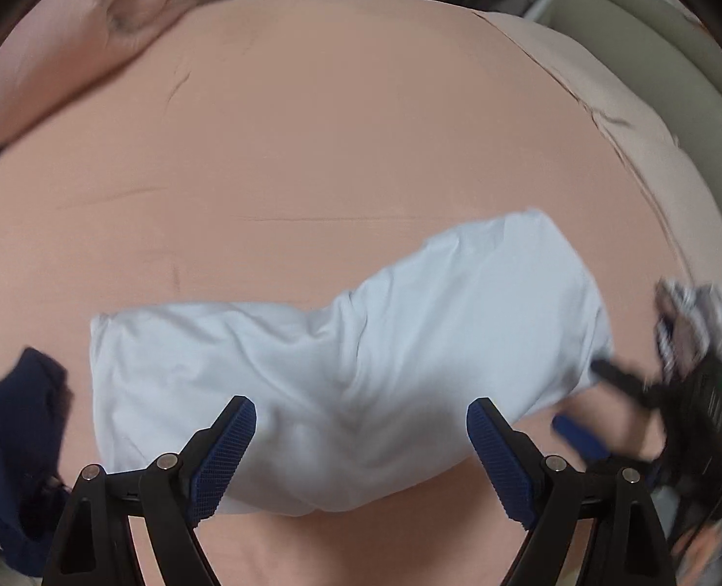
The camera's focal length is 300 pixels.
Q1. Depth-wise, which is further back, the spot at (261,234) or the spot at (248,100)?
A1. the spot at (248,100)

Q2. Find the depth of the spot at (230,529). (in cm)
A2. approx. 14.8 centimetres

Q3. What's the z-distance of the spot at (251,86) from the camera? (in cm)
A3. approx. 31.8 centimetres

Q4. The spot at (136,274) — depth? (in cm)
A4. approx. 20.7 centimetres

Q5. Report the depth value at the spot at (138,142). (in cm)
A5. approx. 26.9 centimetres

Q6. I want to know how far the spot at (299,202) is from the camera. (in cm)
A6. approx. 25.2 centimetres

